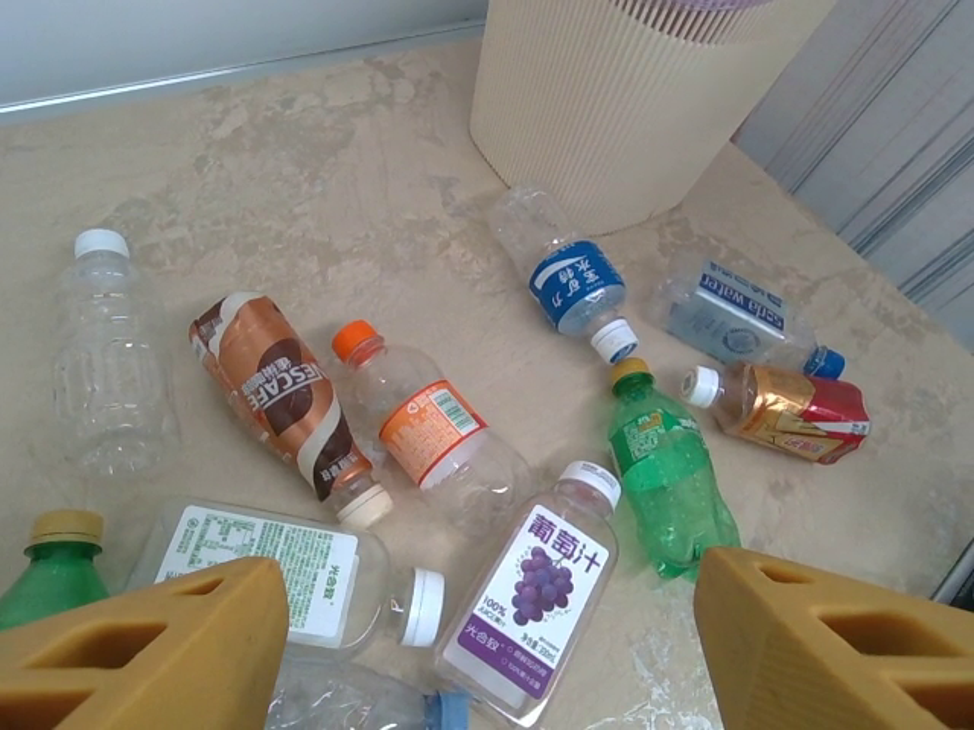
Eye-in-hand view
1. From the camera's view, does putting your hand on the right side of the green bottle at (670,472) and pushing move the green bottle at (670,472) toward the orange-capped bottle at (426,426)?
Yes
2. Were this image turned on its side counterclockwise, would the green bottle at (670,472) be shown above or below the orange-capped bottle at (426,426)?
Above
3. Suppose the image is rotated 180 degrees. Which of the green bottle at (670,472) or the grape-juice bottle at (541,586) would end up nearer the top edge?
The grape-juice bottle
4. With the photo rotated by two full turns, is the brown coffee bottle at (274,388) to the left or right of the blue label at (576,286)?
Left
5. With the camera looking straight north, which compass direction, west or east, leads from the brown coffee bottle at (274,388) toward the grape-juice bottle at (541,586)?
East
